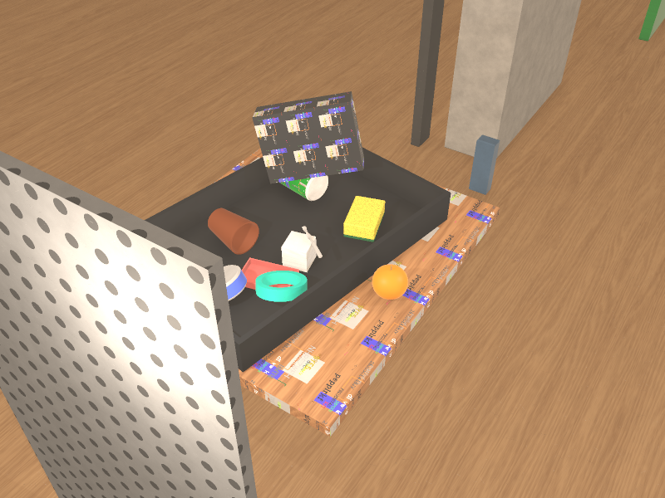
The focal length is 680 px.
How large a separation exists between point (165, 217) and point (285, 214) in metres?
0.267

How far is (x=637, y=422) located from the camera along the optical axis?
75.44 inches

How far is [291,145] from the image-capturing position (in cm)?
146.8

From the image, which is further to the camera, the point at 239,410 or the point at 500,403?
the point at 500,403

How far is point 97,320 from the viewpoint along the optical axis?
33.12 inches

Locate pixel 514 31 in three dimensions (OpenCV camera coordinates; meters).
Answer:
(0.675, -0.808, 2.502)

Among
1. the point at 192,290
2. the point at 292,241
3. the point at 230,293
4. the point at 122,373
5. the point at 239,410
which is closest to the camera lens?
the point at 192,290

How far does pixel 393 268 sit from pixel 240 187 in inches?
17.70

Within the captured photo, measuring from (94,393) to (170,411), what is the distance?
0.646ft

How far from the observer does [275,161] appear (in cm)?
149.1

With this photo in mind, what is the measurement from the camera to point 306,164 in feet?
4.890

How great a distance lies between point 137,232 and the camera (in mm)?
663

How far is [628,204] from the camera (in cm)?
267.3

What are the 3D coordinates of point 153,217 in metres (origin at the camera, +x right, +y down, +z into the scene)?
(-0.373, -0.065, 1.407)

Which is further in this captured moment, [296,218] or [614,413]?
[614,413]

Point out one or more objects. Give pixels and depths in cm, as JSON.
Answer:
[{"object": "cube", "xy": [298, 251], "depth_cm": 135.7}, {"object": "cup", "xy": [229, 226], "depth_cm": 139.3}, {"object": "box", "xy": [309, 138], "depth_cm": 145.5}]

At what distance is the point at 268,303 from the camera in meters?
1.322

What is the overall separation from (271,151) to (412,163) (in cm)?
149.3
